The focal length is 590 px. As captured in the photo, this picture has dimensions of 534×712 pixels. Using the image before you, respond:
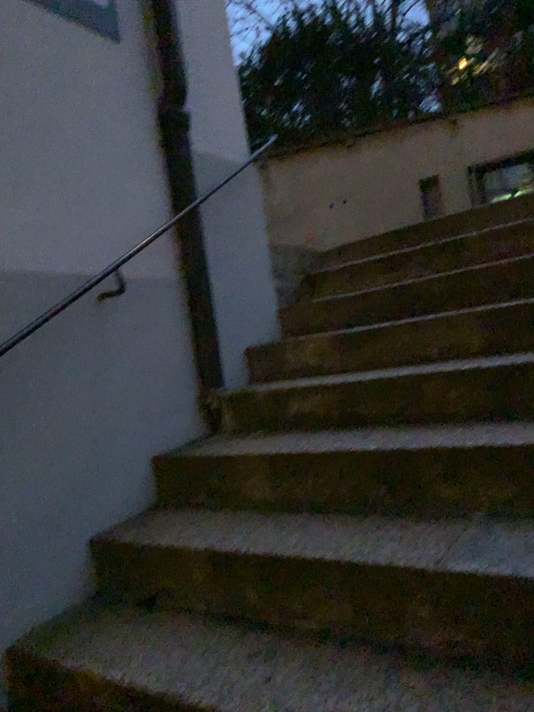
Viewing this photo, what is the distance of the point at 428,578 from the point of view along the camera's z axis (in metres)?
1.23

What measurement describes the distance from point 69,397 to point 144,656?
83cm

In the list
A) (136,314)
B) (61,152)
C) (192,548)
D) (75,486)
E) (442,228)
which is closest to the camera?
(192,548)

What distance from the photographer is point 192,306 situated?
8.15ft

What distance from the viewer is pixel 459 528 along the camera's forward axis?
1.44 m

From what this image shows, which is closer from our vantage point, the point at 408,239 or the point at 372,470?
the point at 372,470

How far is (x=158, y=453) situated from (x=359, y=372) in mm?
808

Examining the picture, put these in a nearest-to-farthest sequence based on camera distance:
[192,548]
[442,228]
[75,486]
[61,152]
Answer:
[192,548]
[75,486]
[61,152]
[442,228]

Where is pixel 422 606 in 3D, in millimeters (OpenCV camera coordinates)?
(329, 541, 1241)

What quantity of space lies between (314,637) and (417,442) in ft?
1.89

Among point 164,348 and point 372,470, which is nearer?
point 372,470

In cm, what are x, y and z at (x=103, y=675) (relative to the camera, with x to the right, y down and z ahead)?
(-38, 77, 139)

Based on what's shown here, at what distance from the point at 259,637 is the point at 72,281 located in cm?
126

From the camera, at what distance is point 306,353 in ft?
8.25

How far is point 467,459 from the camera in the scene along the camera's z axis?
1.50 metres

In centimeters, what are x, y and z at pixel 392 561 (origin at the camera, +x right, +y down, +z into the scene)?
(28, 47, 131)

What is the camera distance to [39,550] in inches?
69.0

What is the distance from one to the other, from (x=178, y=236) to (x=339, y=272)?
1.06 meters

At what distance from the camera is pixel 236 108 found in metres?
3.03

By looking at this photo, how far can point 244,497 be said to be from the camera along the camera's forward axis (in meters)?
1.90

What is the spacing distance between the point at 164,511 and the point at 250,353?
89 cm

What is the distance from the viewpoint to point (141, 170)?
7.73ft

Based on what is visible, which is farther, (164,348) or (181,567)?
(164,348)
